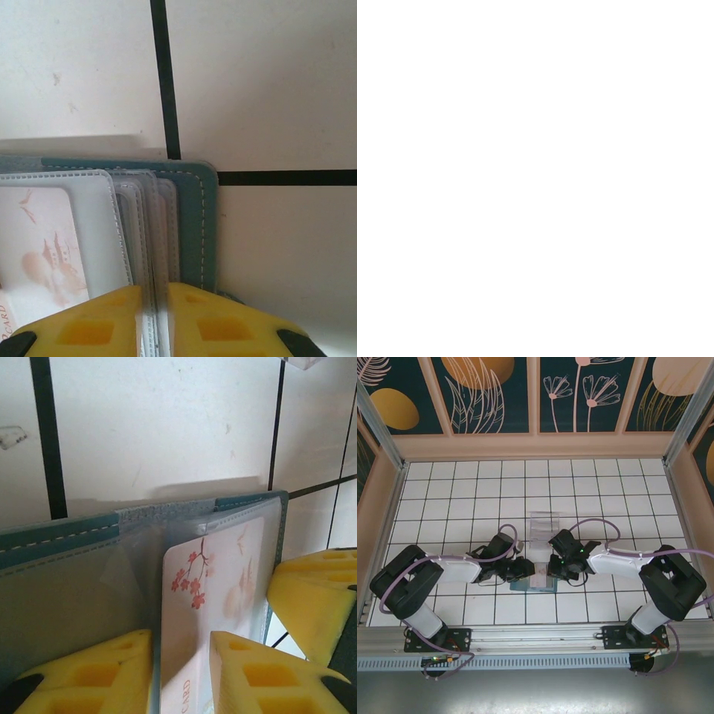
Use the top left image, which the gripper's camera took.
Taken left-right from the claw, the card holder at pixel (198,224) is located 12 mm right.
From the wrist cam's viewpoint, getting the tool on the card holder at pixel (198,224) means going up.
